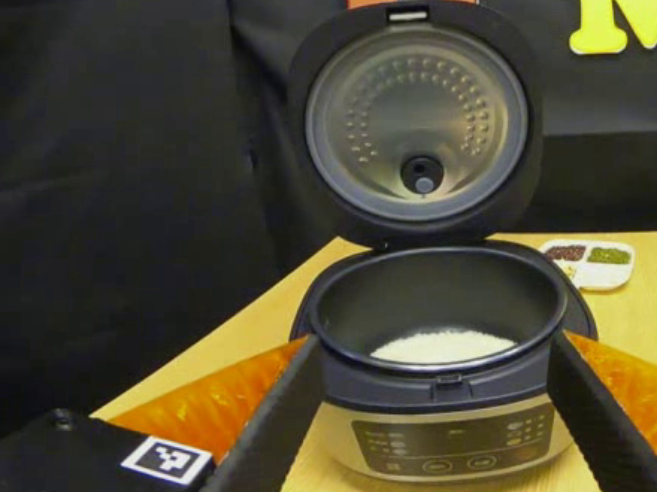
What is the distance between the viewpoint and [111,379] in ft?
2.930

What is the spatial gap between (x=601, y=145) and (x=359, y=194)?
590 mm

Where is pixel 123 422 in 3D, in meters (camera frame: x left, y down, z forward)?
(0.055, 0.054, 0.106)

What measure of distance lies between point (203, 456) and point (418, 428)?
203 millimetres

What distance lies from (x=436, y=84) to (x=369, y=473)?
0.351 meters

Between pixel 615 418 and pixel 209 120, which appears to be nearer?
pixel 615 418

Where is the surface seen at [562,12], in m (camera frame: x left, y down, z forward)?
(-0.418, -0.479, 0.690)

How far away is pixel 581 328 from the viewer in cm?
28.1

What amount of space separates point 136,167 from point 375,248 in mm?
620

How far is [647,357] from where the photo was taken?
41.0cm

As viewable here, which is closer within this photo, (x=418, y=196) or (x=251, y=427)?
(x=251, y=427)

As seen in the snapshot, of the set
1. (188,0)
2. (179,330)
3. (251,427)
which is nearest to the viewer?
(251,427)

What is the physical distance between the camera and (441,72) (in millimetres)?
350

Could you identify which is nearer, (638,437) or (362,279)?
(638,437)

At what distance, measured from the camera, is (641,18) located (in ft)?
2.062

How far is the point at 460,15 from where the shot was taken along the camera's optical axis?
0.312m

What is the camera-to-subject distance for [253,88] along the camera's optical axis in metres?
1.003

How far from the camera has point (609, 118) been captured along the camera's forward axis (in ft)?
2.394

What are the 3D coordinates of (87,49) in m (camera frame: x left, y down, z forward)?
(0.480, -0.367, 0.743)

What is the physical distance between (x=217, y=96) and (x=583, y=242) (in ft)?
2.595

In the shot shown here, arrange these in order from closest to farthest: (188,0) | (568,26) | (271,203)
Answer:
(568,26) < (188,0) < (271,203)

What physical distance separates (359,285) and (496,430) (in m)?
0.188

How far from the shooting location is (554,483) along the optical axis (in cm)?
29.7
